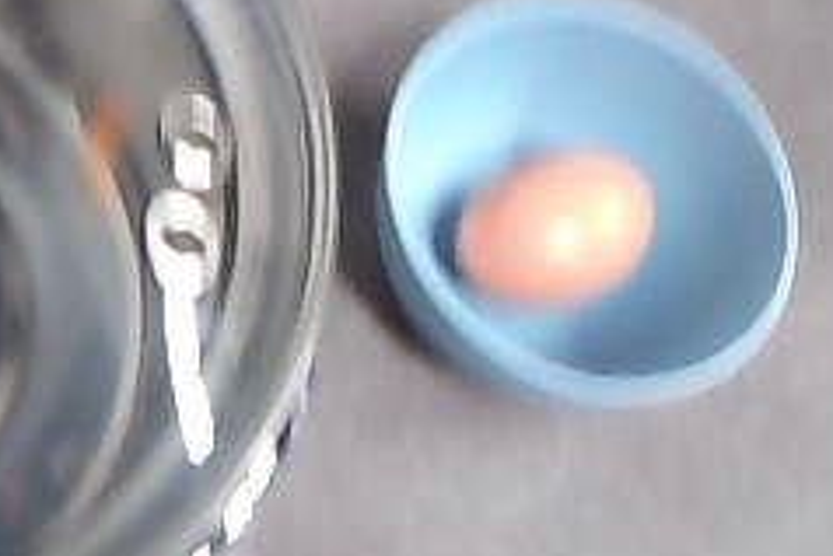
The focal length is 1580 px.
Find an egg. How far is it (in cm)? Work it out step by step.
Position in the image: (554, 232)
Edge pixels: (460, 229), (652, 229)
Apparent size = 652 - 460 = 192 px
Actual size ≈ 5.3 cm
Depth = focal length · actual size / apparent size = 1580 · 5.3 / 192 = 43.6 cm
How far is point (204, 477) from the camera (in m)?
0.297
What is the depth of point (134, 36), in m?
0.354
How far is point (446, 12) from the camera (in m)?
0.498
